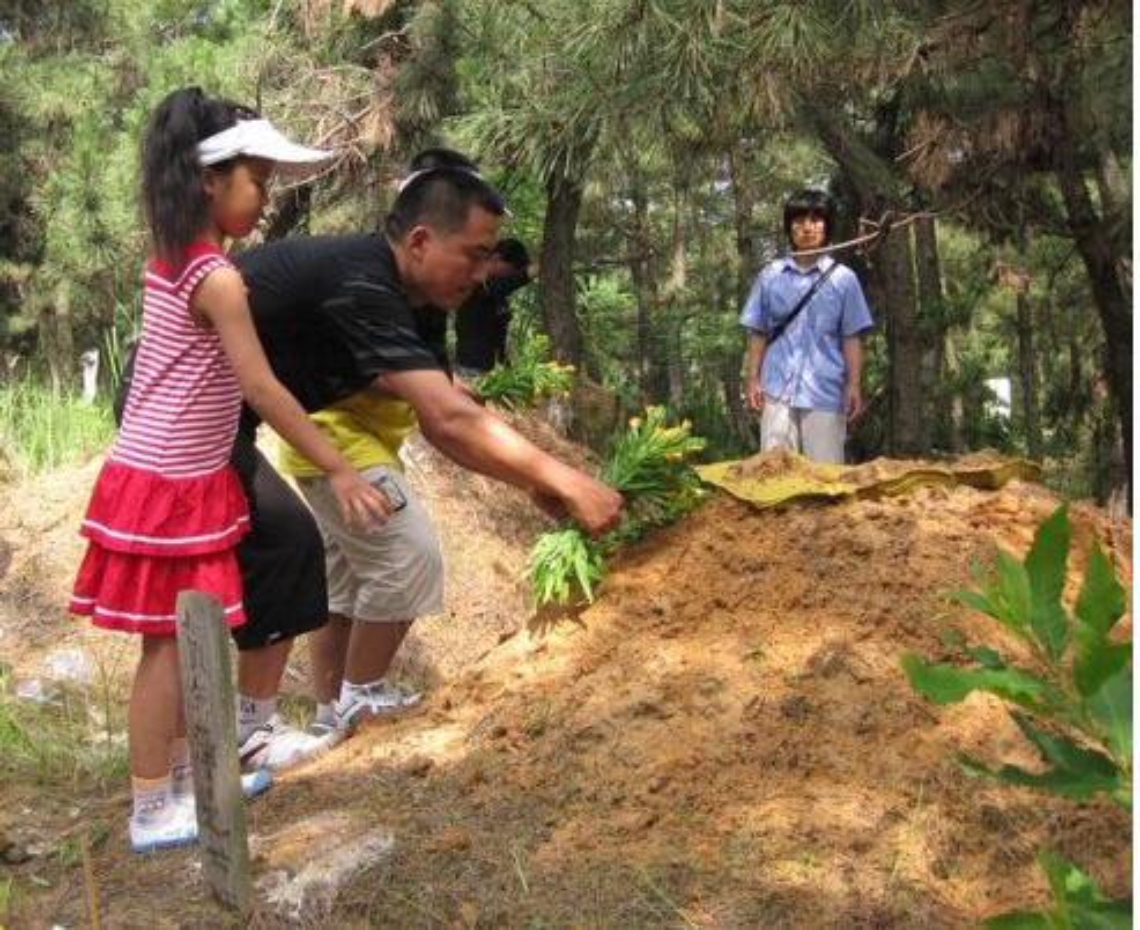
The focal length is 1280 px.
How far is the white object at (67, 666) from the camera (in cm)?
534.8
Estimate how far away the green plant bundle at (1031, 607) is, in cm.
120.3
